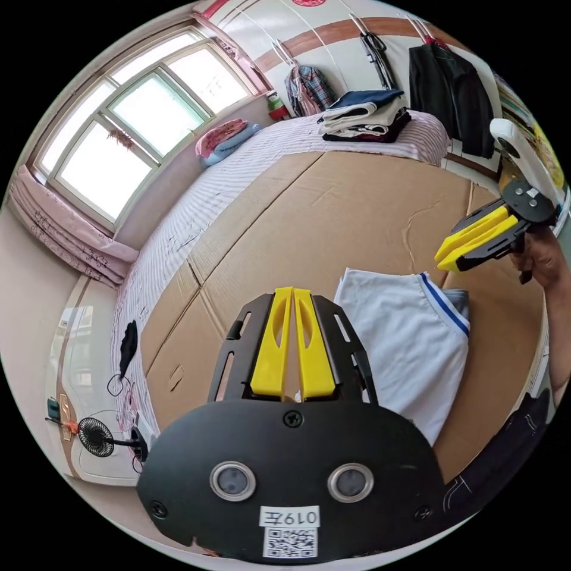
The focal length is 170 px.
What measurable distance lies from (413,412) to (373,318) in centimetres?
17.1

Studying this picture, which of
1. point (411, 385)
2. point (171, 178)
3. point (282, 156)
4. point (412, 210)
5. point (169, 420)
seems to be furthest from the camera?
point (171, 178)

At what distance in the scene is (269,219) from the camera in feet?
1.79

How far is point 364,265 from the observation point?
328mm

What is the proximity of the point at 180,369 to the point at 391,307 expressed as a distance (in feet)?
2.08

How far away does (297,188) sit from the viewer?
1.826ft

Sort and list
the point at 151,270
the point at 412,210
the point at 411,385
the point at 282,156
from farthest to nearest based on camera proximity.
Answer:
the point at 151,270 → the point at 282,156 → the point at 412,210 → the point at 411,385

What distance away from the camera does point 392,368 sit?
213 mm

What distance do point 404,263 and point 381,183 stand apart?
281mm

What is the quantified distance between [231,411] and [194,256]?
0.83 m

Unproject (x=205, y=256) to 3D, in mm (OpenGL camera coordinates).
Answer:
(-357, 150, -662)

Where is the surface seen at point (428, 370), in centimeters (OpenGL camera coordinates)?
(21.0, -11.9, -18.1)

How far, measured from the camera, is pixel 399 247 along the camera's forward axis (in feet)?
0.99

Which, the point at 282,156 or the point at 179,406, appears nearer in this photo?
the point at 179,406

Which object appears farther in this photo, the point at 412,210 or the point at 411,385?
the point at 412,210

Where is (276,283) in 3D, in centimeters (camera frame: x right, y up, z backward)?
(-2.9, 1.9, -41.5)

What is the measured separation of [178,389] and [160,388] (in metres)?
0.17

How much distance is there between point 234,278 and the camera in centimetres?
50.4

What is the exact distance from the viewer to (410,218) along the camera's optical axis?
12.24 inches

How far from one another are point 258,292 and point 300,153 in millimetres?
785

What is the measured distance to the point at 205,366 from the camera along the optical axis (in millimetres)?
422

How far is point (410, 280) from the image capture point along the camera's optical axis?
0.779 ft
